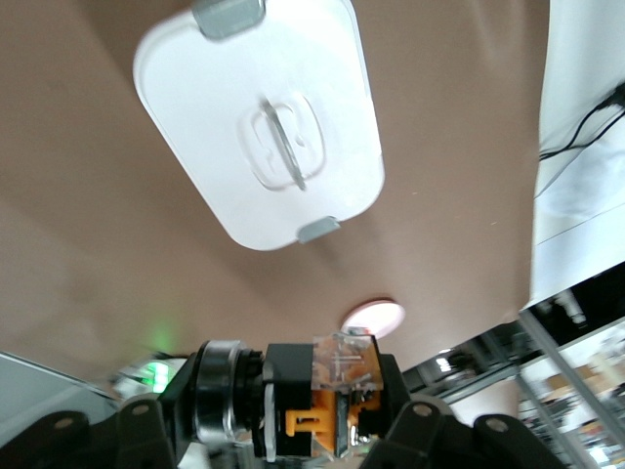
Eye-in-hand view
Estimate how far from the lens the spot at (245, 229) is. Approximately 53.3 cm
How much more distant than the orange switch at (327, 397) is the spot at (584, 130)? Approximately 70.5 cm
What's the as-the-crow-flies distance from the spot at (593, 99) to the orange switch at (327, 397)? Approximately 92.7 cm
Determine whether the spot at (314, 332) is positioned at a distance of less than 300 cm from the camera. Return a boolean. True
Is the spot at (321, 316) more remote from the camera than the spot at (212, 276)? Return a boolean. True
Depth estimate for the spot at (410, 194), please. Approximately 79.9 cm
